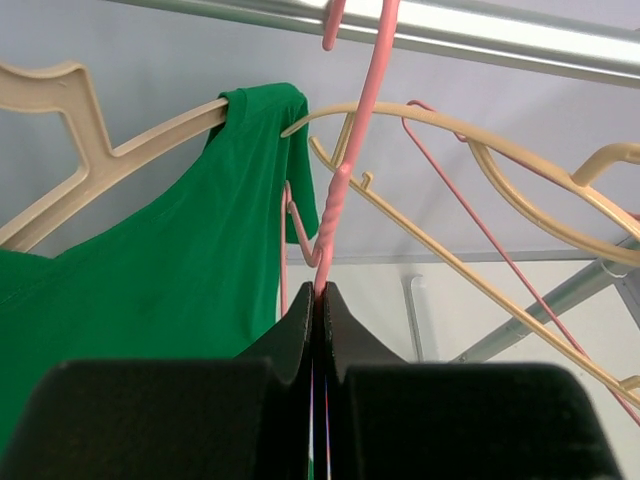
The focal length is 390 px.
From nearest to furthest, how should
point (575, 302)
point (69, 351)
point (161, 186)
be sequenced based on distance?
point (69, 351), point (575, 302), point (161, 186)

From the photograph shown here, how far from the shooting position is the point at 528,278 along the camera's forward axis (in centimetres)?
78.1

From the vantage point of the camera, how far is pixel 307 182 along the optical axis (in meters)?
0.454

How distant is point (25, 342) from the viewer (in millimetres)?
199

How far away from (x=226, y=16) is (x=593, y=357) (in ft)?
2.727

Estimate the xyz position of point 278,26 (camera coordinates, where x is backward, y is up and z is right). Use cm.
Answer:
(-13.6, 7.6, -1.6)

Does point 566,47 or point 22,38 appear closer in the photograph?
point 566,47

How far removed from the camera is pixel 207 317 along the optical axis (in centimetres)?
41.5

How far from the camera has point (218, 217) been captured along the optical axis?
319 mm

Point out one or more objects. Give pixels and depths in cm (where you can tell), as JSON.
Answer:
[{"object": "beige wooden hanger", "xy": [95, 165]}, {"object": "bare pink wire hanger", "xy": [345, 170]}, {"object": "shirt", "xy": [150, 280], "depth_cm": 27.6}]

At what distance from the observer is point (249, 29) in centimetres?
35.6

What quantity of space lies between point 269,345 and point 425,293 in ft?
2.134

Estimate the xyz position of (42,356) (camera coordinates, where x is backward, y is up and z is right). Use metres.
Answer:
(-0.215, -0.063, -0.157)

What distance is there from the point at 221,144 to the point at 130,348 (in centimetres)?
17.3

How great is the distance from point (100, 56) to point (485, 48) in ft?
1.170

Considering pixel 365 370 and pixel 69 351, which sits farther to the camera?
pixel 69 351

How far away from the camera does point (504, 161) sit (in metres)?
0.564

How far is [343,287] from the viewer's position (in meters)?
0.698
